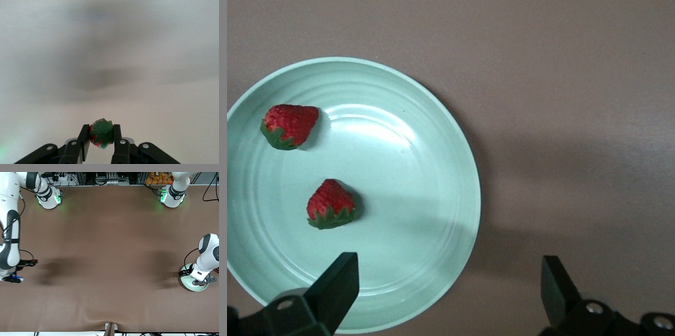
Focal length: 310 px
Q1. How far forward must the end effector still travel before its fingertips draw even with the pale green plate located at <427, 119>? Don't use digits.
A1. sixty-seven millimetres

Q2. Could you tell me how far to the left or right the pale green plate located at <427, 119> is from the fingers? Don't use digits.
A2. twenty millimetres to the left

